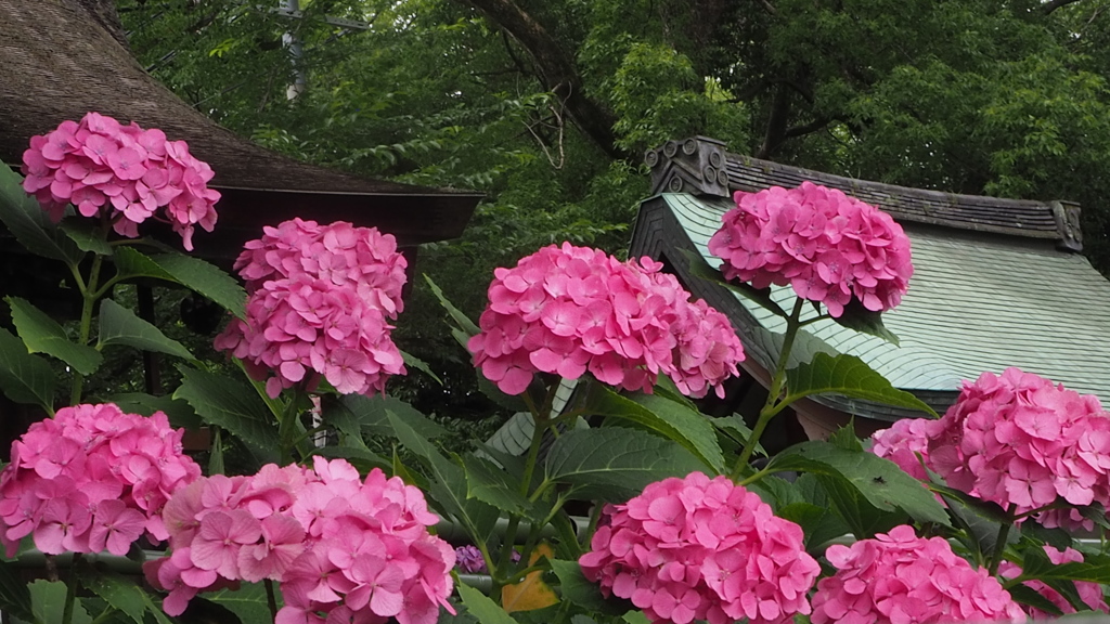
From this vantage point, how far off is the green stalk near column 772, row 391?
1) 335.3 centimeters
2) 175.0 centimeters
2
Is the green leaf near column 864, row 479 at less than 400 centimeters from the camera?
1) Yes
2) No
1
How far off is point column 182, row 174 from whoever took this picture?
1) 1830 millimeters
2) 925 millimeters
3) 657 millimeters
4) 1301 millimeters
1
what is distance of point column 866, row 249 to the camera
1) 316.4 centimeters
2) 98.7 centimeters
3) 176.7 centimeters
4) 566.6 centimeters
3
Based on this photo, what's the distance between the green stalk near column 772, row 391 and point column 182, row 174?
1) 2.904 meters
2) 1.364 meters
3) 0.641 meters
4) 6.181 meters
3
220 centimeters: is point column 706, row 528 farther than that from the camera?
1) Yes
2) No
2
